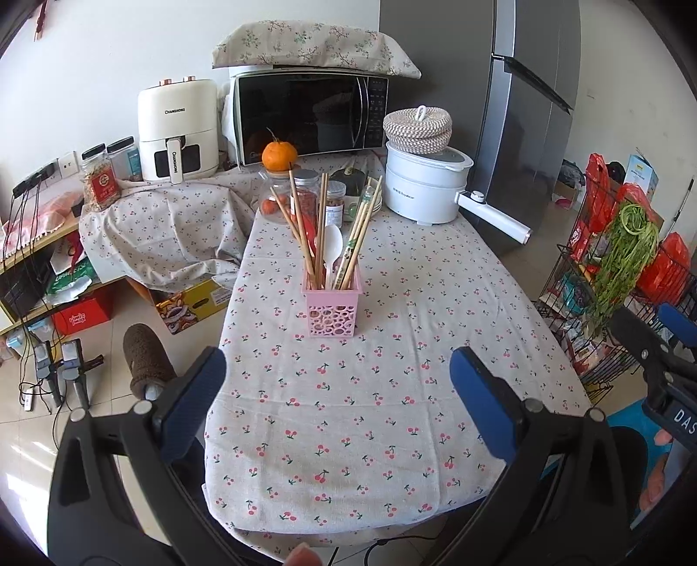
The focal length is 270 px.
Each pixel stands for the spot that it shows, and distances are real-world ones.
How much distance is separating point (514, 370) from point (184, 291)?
2.692ft

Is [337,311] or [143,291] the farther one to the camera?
[143,291]

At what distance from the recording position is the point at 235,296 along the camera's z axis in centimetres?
45.3

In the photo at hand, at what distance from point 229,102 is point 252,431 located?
71.0 centimetres

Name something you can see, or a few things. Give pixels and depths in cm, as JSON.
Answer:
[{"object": "white cooker", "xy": [425, 187], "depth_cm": 59.0}, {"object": "microwave", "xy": [305, 116], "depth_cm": 62.8}, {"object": "white spoon", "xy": [333, 246], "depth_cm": 38.0}, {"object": "orange", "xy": [279, 155], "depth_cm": 54.5}, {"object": "table", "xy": [392, 270], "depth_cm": 52.7}, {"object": "pink holder", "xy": [333, 307], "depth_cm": 35.7}]

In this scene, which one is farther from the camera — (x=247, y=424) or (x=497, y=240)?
(x=497, y=240)

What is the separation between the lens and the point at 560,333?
0.44m

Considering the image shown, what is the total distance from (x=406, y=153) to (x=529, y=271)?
3.056 ft

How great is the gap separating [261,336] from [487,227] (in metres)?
0.81

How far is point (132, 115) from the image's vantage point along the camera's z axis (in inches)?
20.92

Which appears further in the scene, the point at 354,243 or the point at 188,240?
the point at 188,240

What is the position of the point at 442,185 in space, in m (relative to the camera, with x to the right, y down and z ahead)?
(0.251, -0.210, 0.576)

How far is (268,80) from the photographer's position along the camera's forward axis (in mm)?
512

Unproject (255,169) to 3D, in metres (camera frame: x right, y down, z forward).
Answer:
(-0.230, -0.294, 0.690)

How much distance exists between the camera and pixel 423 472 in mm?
236

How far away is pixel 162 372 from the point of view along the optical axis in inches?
19.59

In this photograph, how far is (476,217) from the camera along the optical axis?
76.2 cm

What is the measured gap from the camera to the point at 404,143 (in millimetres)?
549
